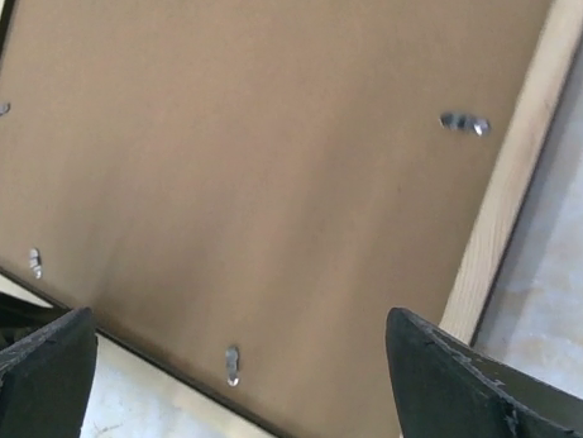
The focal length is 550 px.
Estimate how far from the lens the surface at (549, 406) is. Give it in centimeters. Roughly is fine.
8 centimeters, roughly.
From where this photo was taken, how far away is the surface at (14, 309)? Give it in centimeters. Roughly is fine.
Depth: 33 centimeters.
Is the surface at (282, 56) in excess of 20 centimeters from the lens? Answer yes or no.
Yes
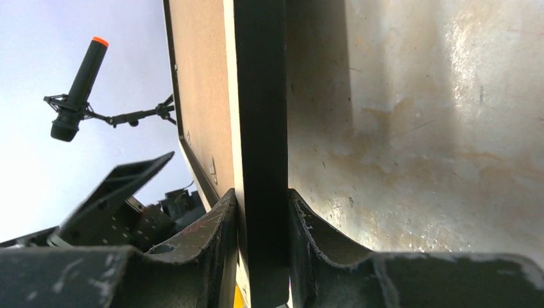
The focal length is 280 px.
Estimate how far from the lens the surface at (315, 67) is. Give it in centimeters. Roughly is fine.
16 centimeters, roughly.
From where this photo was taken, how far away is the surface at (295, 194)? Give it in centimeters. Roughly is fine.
Depth: 13 centimeters.
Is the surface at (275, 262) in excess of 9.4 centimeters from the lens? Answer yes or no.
Yes
